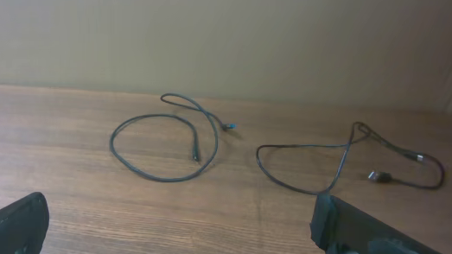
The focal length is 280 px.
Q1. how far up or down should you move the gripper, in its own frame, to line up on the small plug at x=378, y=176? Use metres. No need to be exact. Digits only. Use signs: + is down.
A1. 0.18

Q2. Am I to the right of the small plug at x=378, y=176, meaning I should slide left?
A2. no

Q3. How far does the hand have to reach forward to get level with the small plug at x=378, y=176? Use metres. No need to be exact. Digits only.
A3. 0.25

